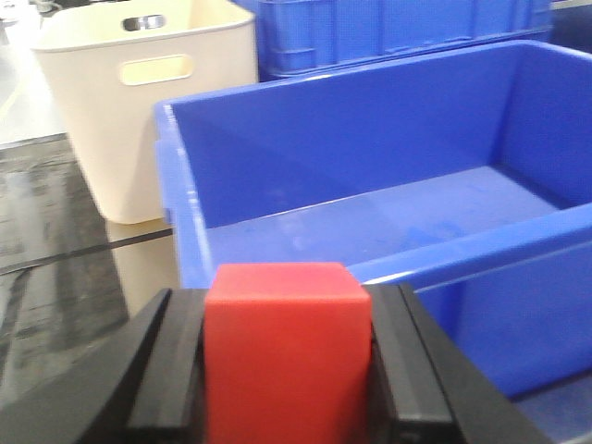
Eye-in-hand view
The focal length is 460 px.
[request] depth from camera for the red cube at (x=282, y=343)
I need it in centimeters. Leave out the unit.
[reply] 8.9
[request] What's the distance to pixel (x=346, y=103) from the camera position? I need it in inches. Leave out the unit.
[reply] 21.3
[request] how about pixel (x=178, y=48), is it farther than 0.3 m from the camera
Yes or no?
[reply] yes
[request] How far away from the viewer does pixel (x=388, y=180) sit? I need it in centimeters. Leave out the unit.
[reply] 61.0
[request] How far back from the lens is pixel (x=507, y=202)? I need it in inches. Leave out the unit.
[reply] 22.2
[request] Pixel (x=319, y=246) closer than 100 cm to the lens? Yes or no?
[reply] yes
